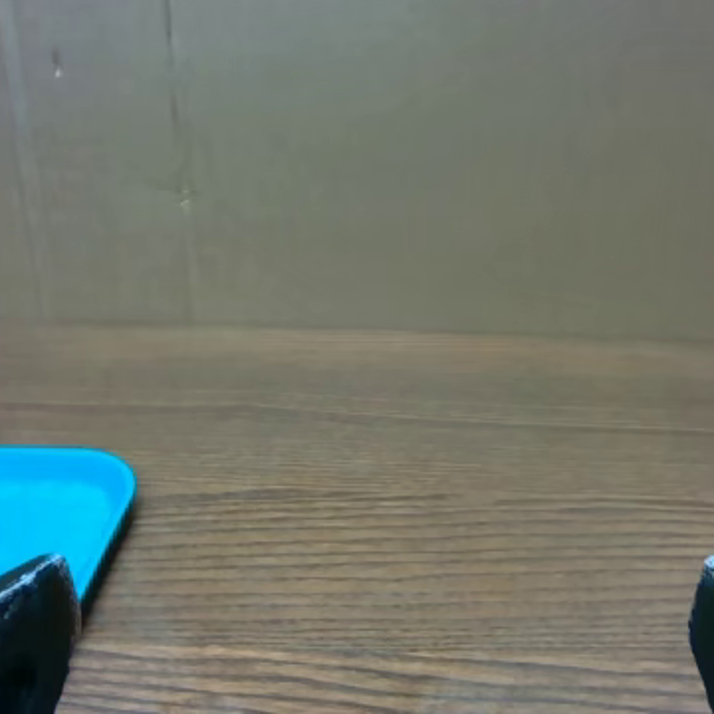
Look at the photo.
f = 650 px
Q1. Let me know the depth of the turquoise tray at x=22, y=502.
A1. Roughly 38.2 centimetres.

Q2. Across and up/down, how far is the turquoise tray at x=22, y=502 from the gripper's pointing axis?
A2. 21.6 centimetres left; 16.8 centimetres down.

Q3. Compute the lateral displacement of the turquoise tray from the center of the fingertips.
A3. 21.6 centimetres left.

